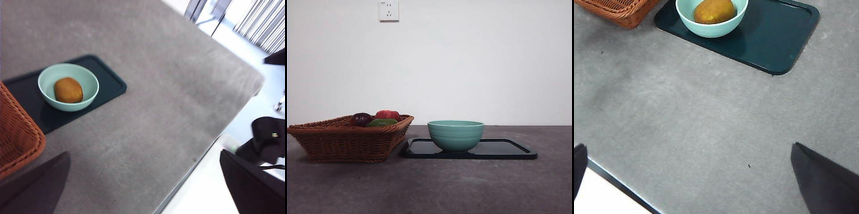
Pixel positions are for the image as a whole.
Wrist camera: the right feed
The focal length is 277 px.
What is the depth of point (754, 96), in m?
0.417
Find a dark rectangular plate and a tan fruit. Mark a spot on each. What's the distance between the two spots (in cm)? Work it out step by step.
Dark rectangular plate: at (776, 30), depth: about 47.8 cm
Tan fruit: at (715, 9), depth: about 46.2 cm
Gap across the image: about 11.2 cm
Depth gap = 47.8 - 46.2 = 1.6 cm
Straight-line distance = sqrt(gap across the image^2 + depth gap^2) = sqrt(11.2^2 + 1.6^2) = 11.3 cm
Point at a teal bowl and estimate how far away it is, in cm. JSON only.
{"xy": [704, 25], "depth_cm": 44.0}
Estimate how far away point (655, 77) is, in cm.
45.8
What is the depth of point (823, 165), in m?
0.099
